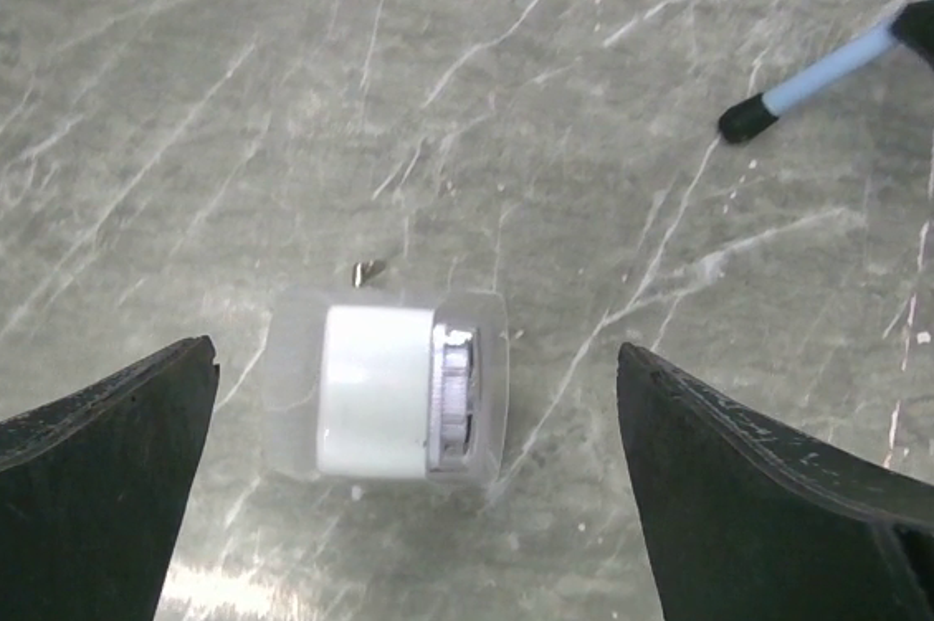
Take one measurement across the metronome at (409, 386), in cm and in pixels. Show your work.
Real span ≈ 12.0 cm
Opposite edges: (263, 382), (507, 389)
Span in pixels = sqrt((507 - 263)^2 + (389 - 382)^2) = 244 px
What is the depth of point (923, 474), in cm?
36.4
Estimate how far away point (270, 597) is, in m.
0.334
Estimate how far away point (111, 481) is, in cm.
10.3
